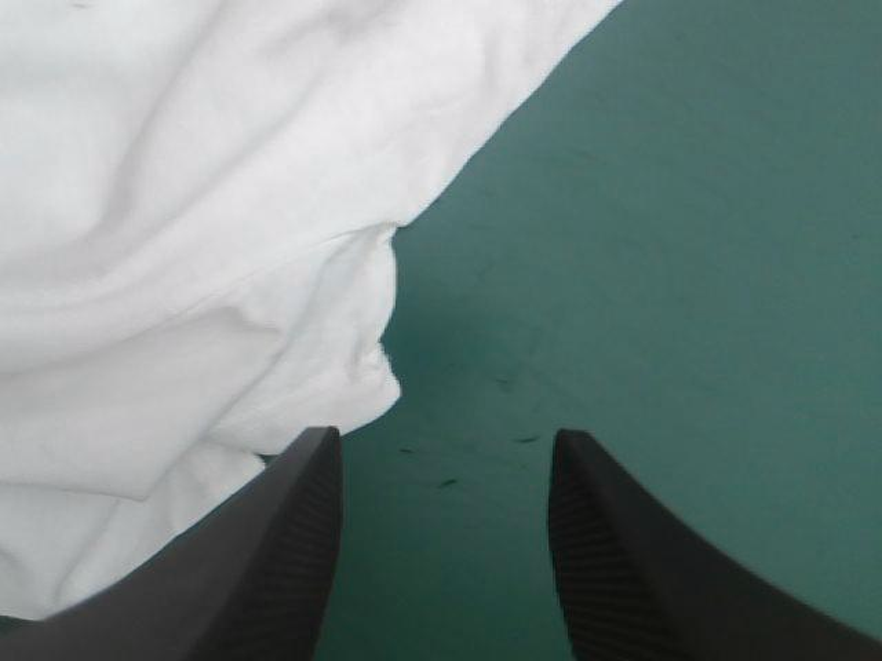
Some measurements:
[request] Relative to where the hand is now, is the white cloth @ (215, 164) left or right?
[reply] left
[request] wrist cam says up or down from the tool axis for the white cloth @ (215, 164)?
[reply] up
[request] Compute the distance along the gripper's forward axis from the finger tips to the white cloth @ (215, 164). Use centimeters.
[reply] approx. 11.1 cm
